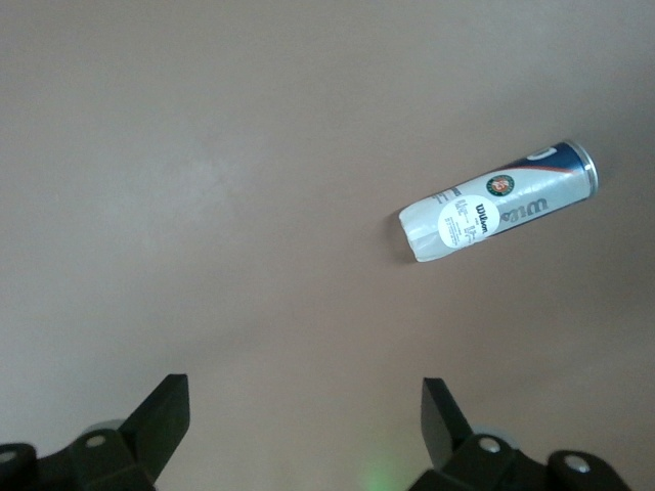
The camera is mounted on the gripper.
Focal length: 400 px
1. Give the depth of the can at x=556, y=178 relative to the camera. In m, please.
About 0.434 metres
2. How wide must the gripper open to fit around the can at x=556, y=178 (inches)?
About 2.7 inches
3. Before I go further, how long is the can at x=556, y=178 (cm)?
About 21.4 centimetres
